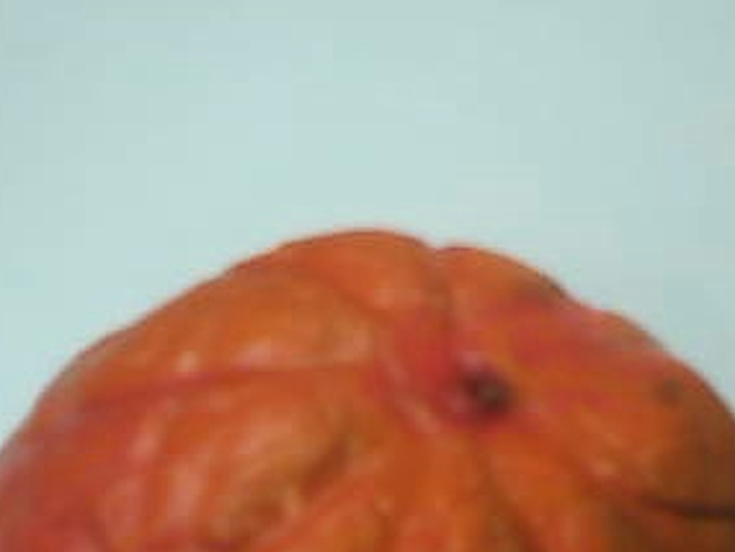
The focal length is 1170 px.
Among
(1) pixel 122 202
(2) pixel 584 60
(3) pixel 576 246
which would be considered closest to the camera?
(1) pixel 122 202

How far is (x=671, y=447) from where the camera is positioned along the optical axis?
0.292ft

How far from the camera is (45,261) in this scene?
0.247 metres

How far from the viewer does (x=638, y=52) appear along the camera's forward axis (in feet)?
1.147

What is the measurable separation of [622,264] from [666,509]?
0.666 ft

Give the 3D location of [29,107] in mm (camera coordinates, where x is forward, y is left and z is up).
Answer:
(277, 79, 40)

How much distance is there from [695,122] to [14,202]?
0.617 feet

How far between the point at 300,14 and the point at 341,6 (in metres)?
0.014

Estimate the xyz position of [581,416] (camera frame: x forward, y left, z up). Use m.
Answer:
(0.088, -0.016, -0.010)

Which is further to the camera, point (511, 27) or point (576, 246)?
point (511, 27)

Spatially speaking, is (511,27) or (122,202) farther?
(511,27)

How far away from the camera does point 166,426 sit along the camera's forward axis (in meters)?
0.084

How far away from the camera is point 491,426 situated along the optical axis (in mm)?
85

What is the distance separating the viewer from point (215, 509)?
7.8 centimetres

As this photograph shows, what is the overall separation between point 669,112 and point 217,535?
0.279 m

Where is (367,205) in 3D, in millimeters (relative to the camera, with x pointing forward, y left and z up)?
(279, 0, 17)

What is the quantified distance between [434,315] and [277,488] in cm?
2.1

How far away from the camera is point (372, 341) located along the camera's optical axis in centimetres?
8.9

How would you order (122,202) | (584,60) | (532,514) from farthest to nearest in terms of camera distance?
(584,60) → (122,202) → (532,514)

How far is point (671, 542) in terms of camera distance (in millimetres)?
85

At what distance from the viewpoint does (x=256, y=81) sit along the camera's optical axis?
0.301 m

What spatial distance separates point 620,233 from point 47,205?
0.449ft

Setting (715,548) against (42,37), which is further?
(42,37)
